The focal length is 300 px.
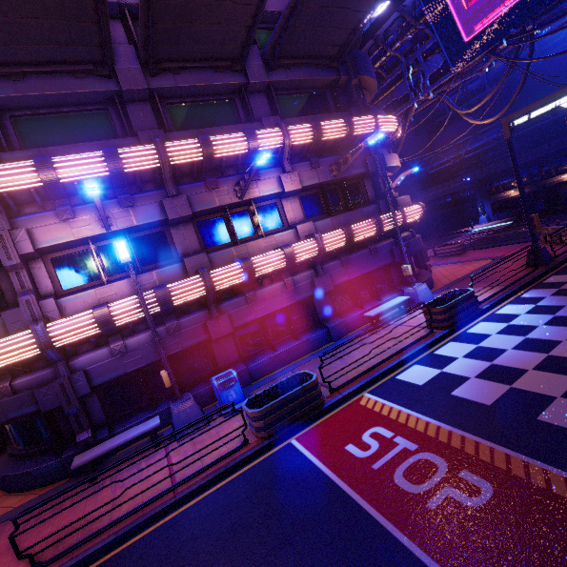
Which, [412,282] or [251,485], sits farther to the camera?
[412,282]

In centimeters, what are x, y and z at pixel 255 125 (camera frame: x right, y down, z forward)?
(-118, -664, 1280)

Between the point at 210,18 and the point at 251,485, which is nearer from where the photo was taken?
the point at 251,485

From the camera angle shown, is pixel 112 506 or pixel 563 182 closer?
pixel 112 506

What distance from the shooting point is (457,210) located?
4226 cm

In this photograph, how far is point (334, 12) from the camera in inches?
467

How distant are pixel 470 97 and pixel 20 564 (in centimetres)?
5238

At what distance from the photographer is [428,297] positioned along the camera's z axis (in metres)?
14.6

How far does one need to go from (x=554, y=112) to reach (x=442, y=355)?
3425 cm

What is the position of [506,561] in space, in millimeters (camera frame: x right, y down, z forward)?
(2895, 3625, 4039)

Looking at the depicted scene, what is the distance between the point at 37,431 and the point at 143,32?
44.0ft

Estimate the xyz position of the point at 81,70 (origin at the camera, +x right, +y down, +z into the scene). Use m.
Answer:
(-6.69, -7.01, 9.92)

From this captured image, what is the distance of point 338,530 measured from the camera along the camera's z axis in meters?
5.16

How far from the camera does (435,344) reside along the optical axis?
10773mm

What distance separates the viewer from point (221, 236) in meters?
12.6

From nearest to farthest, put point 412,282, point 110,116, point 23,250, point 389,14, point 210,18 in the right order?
point 23,250 < point 210,18 < point 110,116 < point 412,282 < point 389,14

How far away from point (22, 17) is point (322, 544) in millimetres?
14048

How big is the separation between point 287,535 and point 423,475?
2702mm

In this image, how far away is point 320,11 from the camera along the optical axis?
1156 cm

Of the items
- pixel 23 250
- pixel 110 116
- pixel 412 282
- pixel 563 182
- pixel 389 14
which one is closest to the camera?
pixel 23 250

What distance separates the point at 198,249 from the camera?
11875 millimetres

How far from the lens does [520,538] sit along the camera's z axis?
424cm

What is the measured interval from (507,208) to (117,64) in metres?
42.6
